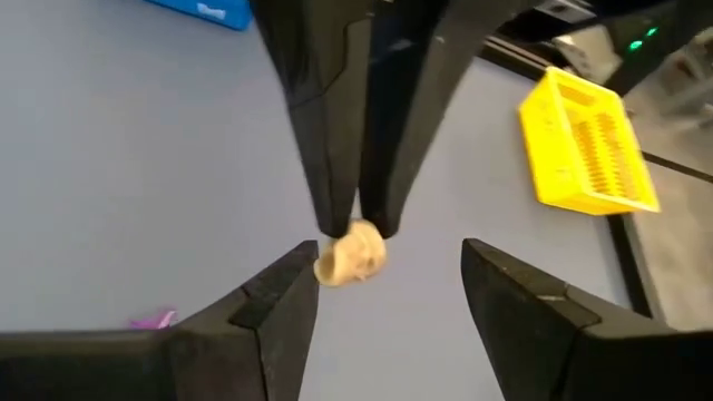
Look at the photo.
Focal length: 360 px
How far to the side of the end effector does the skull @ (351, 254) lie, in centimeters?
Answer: Left 1.2cm
